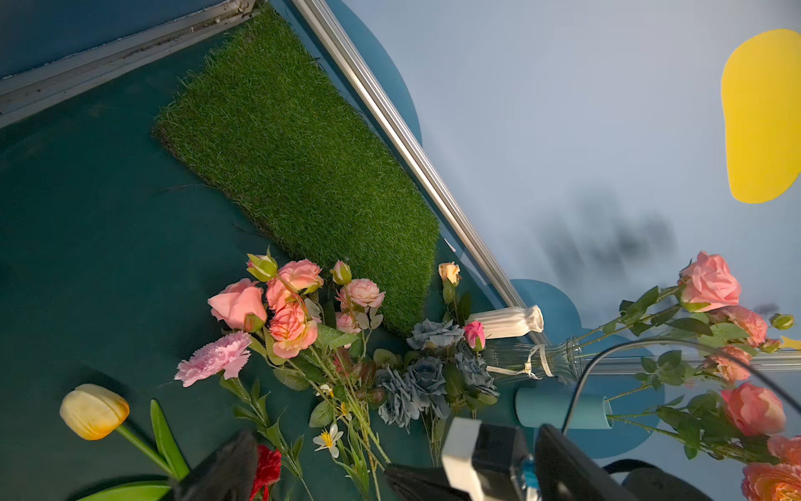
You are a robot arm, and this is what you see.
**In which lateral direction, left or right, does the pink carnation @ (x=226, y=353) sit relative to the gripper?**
Left.

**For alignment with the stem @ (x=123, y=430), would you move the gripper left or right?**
Left.

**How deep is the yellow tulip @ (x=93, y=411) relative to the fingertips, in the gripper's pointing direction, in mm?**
94 millimetres.

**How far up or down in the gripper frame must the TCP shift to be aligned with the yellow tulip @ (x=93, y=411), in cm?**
Down 11.1 centimetres.

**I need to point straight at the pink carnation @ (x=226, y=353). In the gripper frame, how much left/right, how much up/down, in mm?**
Left 162 millimetres; down 100 millimetres.

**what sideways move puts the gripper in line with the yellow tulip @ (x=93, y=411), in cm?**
Left 24.8 centimetres.

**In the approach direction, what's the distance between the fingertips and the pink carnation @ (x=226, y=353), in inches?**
5.7 inches.

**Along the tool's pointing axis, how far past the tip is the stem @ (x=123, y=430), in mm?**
100 millimetres.

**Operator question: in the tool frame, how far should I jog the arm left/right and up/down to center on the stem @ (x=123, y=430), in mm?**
Left 243 millimetres; down 143 millimetres.

